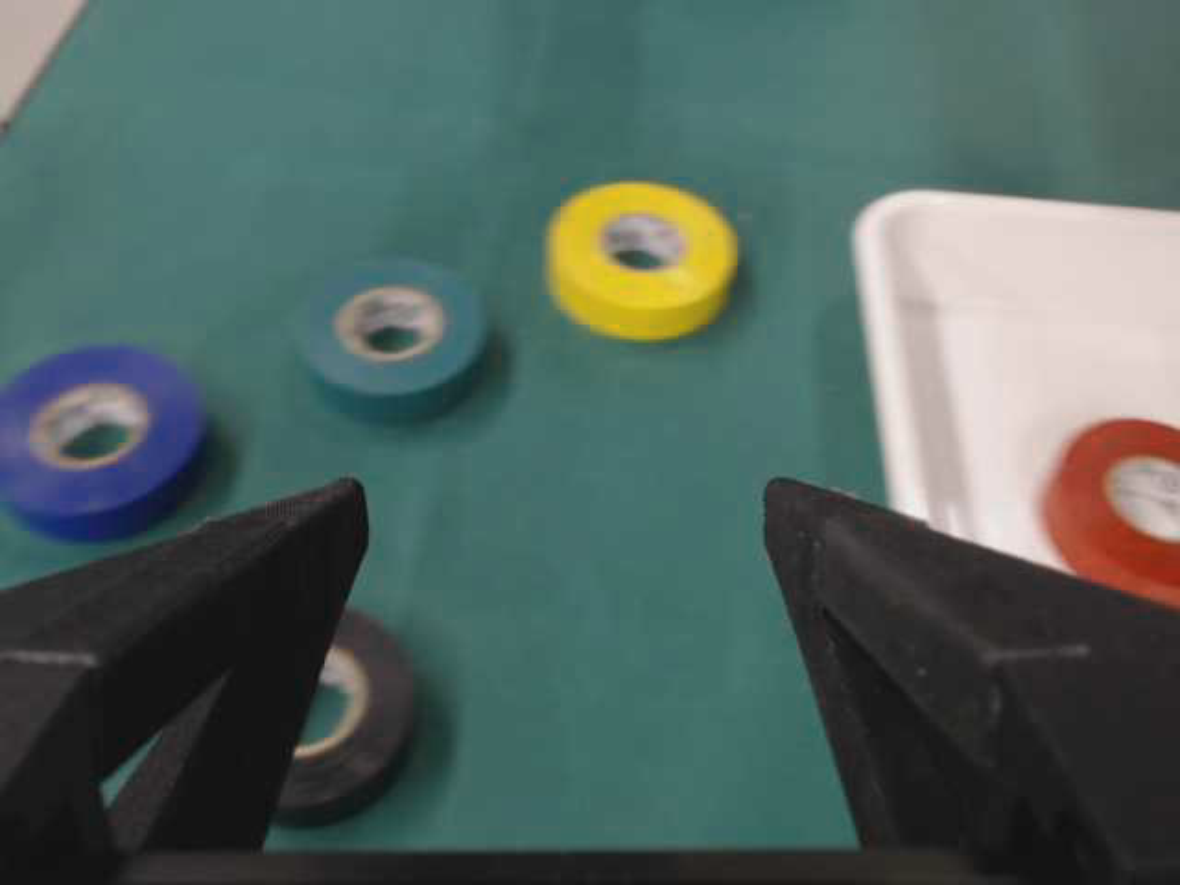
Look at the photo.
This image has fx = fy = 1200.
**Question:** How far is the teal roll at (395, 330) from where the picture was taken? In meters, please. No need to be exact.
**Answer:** approx. 0.46 meters

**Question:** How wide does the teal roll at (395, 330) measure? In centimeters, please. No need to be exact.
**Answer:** approx. 7 centimeters

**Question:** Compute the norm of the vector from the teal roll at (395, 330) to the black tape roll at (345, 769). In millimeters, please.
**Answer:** approx. 182 millimeters

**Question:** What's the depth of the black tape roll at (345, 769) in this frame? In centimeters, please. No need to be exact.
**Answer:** approx. 34 centimeters

